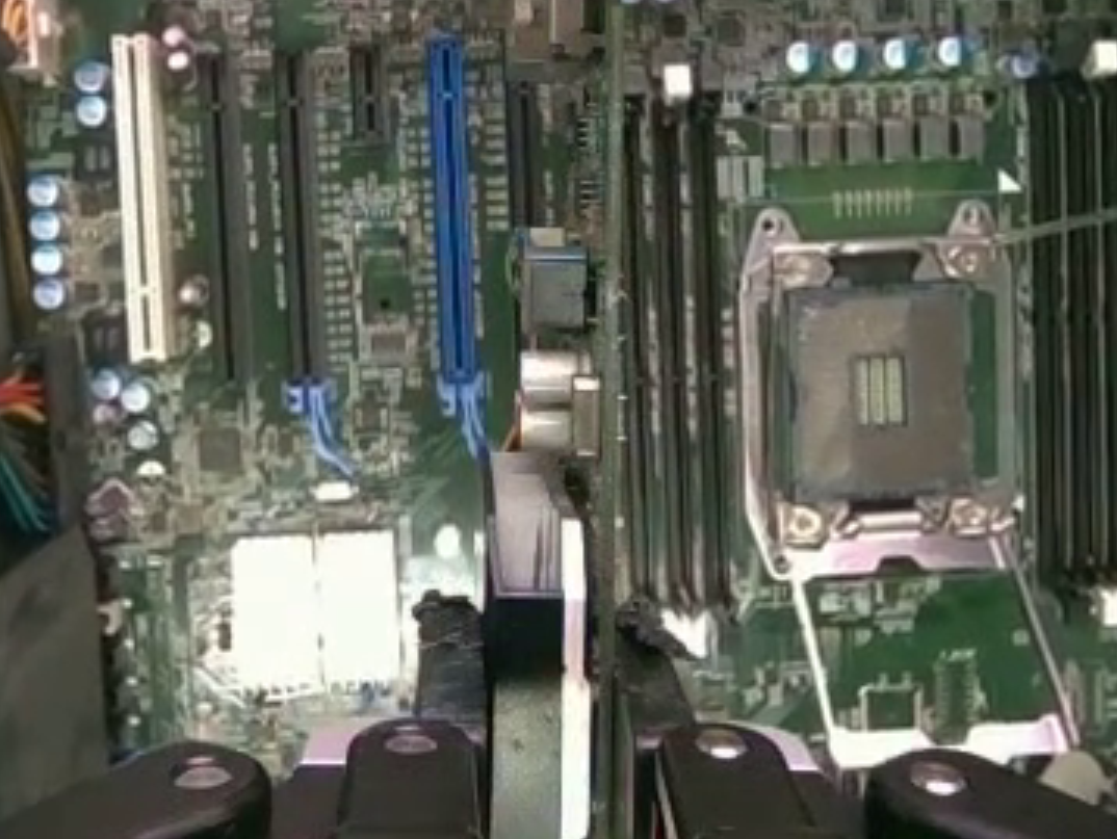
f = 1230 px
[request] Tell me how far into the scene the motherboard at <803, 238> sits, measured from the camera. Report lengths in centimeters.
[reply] 33.7 centimeters
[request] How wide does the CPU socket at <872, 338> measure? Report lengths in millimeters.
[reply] 76 millimeters
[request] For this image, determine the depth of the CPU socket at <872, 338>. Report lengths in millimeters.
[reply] 337 millimeters
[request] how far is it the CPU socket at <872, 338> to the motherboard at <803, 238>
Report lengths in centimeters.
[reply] 3.3 centimeters
